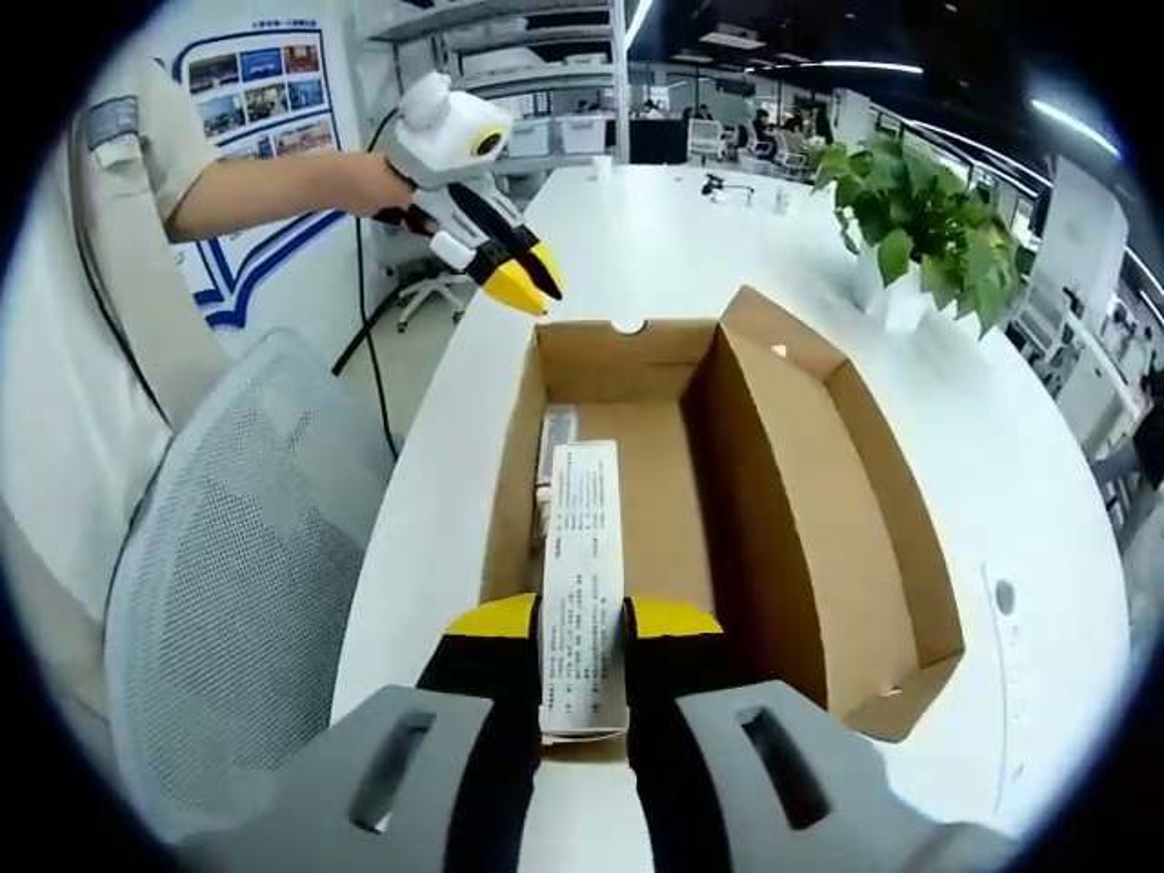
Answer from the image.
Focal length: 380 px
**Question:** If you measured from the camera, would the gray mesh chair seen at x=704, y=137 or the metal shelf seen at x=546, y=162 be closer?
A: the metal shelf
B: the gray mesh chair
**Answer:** A

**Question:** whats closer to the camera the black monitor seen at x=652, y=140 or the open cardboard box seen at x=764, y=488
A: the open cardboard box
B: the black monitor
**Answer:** A

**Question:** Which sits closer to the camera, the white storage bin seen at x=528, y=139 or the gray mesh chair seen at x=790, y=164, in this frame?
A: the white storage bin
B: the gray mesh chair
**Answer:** A

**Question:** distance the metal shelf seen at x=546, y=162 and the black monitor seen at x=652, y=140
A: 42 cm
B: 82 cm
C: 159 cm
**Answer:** B

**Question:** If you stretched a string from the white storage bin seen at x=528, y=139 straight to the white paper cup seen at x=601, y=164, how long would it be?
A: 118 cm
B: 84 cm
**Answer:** A

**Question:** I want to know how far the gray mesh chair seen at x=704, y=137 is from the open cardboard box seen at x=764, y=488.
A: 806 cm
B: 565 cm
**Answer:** B

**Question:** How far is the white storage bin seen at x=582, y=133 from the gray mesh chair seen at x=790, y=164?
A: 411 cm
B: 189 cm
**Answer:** A

